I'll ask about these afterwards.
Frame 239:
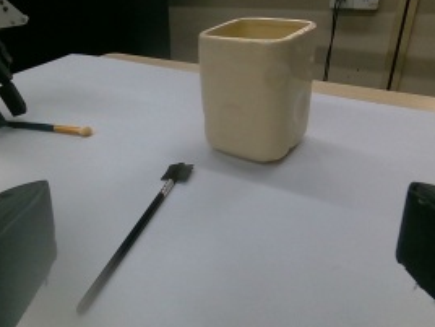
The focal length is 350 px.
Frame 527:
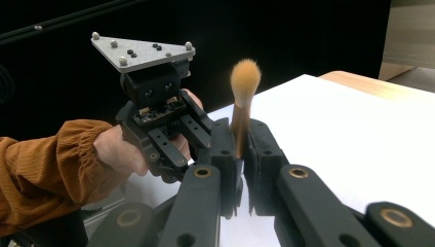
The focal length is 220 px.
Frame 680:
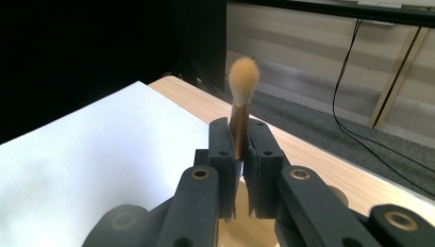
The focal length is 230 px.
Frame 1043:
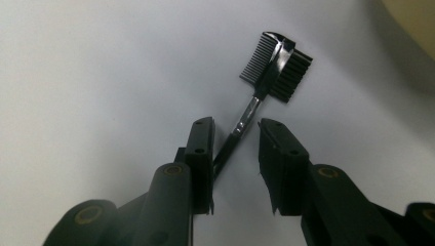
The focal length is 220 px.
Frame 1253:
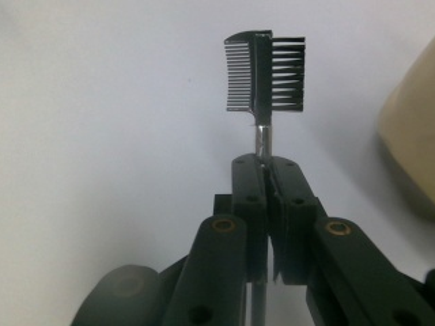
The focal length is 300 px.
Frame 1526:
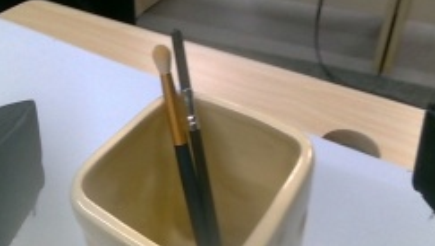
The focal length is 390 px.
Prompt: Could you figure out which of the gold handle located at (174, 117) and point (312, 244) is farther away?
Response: point (312, 244)

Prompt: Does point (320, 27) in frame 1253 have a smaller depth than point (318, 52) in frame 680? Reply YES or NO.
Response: YES

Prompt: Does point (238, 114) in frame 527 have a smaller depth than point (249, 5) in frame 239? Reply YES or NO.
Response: YES

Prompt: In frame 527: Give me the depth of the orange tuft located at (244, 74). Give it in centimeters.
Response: 8.0

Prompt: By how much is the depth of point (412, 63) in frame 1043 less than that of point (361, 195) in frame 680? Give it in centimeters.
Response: 26.0

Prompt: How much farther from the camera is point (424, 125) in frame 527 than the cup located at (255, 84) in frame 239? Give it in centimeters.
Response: 4.7

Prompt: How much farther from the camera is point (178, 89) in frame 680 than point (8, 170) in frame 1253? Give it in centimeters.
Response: 42.6

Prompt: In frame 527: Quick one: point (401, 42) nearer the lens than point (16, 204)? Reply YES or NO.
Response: NO

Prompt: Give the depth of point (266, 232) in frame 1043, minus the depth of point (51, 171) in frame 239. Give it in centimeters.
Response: -21.5

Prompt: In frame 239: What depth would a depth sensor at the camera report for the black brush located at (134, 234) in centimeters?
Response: 24.9

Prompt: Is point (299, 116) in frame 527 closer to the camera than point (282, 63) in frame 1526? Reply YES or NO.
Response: YES

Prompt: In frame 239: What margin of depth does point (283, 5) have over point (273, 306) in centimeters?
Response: 130.9

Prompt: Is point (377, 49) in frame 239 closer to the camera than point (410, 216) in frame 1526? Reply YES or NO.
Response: NO

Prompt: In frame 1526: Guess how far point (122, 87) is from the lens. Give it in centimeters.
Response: 38.6

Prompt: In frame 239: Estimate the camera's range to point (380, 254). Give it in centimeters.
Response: 23.0

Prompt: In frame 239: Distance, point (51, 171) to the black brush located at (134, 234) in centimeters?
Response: 13.7

